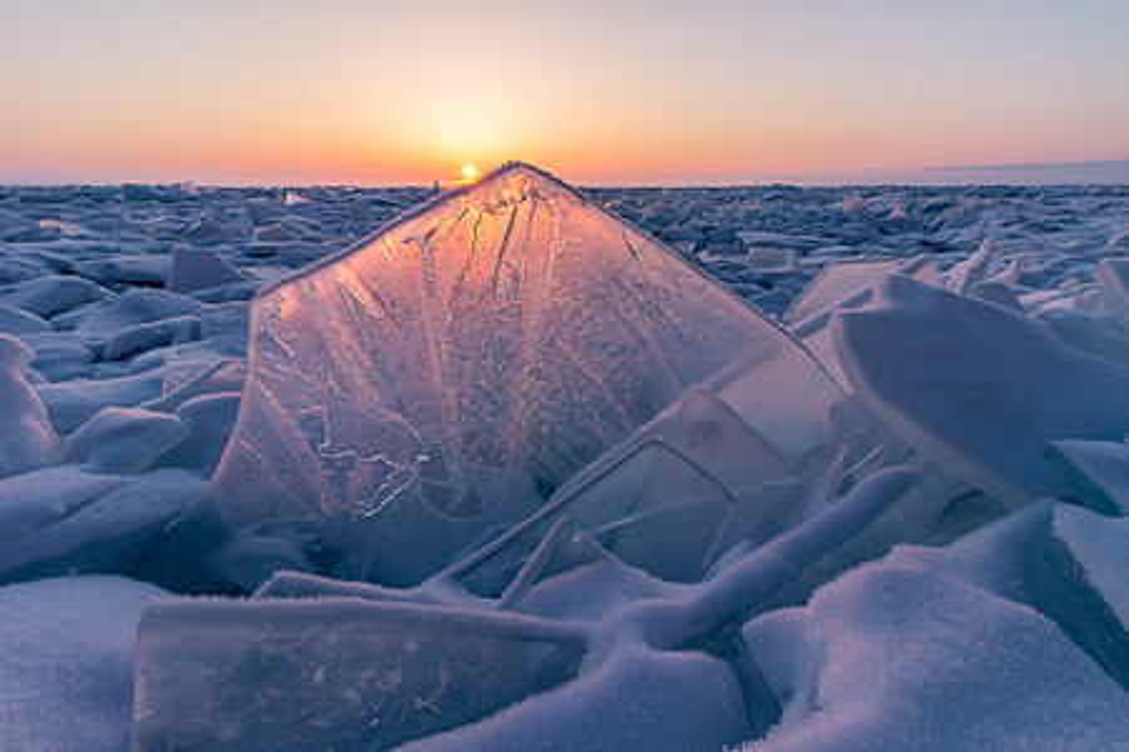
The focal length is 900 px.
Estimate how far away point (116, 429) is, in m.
1.634
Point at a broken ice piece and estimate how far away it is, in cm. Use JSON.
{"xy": [477, 374], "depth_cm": 139.4}
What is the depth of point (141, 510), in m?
1.439
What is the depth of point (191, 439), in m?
1.698
